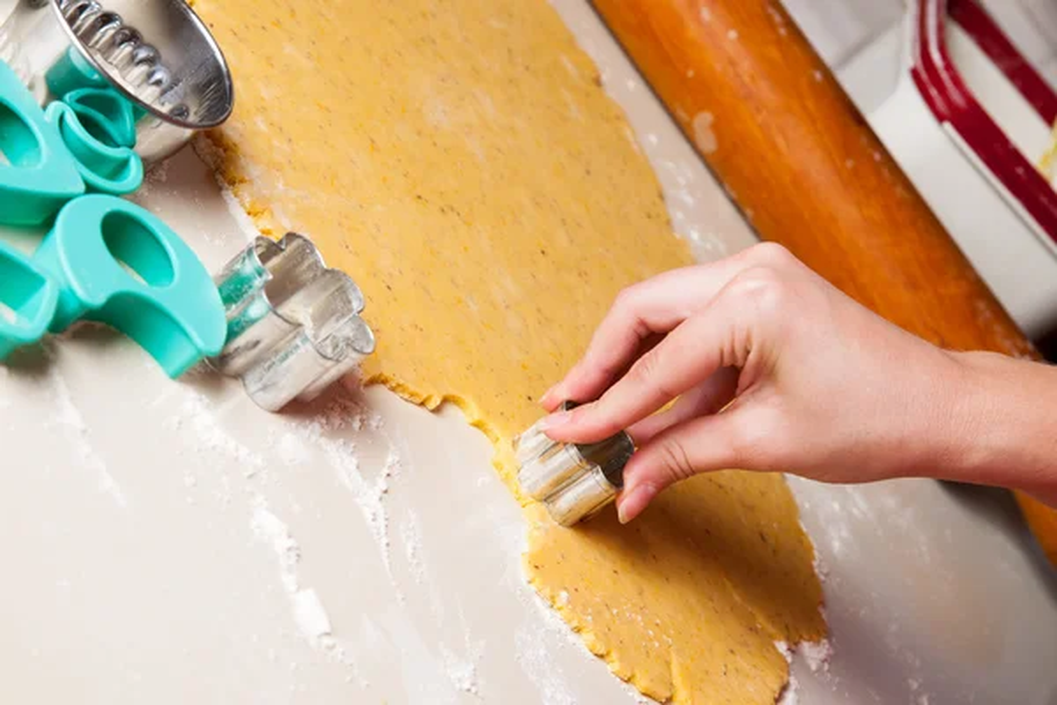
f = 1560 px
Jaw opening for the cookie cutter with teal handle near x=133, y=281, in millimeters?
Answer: 50 millimeters.
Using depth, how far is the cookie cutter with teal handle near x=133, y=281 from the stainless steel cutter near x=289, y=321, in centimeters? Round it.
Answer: 5 centimeters.
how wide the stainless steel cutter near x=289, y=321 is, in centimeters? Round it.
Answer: 6 centimeters.
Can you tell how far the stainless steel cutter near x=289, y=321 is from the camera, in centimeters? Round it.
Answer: 53 centimeters.
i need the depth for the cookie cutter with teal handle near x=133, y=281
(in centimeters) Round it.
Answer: 52 centimeters.
